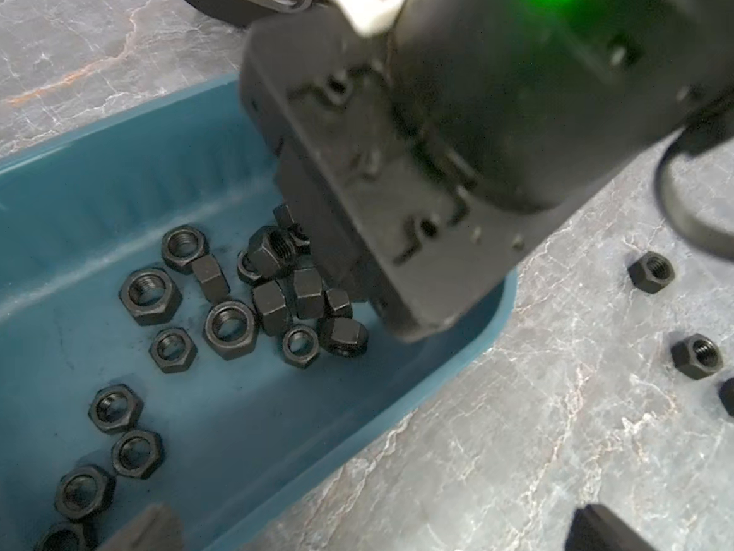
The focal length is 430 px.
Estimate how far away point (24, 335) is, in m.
0.200
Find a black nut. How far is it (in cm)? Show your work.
Location: (697, 358)
Opposite edges: (675, 365), (718, 348)
Size in the image = √((718 - 675)² + (365 - 348)²) = 46 px
True size ≈ 2.7 cm
Distance = focal length × true size / size in the image = 430 × 2.7 / 46 = 25.2 cm
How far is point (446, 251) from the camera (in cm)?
8.3
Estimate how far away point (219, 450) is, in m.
0.192
